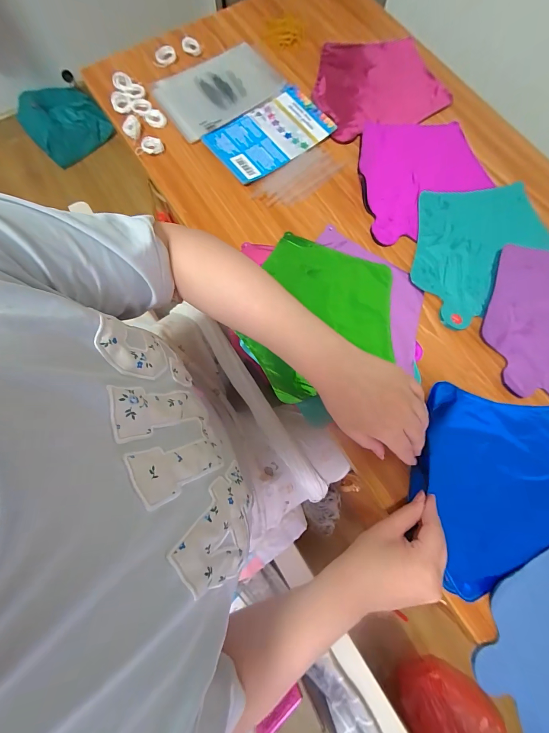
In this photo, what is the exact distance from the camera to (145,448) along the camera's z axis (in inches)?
10.01

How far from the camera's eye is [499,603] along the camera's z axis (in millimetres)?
345

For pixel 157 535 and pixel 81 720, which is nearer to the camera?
pixel 81 720

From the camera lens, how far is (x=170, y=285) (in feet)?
1.141

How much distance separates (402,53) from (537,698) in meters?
0.962

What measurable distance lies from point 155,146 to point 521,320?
610mm

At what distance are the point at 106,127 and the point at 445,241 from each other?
168.7 centimetres

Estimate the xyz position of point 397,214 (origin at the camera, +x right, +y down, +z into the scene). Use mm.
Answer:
(188, -230, 475)

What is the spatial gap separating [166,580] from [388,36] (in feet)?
2.977

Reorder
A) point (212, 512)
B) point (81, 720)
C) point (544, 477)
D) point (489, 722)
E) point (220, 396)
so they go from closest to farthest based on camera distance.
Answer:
point (81, 720), point (212, 512), point (544, 477), point (220, 396), point (489, 722)

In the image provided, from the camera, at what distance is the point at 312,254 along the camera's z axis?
0.456 metres

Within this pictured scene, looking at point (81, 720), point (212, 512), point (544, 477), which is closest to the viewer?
point (81, 720)

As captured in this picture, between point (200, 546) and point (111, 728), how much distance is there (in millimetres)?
99

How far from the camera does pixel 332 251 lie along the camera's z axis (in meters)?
0.460

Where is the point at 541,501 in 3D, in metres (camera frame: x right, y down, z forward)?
(0.320, 0.162, 0.375)

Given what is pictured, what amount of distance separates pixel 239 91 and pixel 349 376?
535 mm

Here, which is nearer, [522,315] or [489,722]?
[522,315]

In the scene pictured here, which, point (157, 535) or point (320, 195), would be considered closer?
point (157, 535)

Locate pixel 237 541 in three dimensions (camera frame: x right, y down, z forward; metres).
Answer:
(-0.034, 0.160, 0.287)

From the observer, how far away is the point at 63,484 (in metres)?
0.186

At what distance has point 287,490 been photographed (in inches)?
21.82

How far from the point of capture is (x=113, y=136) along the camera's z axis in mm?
1454

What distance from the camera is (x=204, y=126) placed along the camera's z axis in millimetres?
505
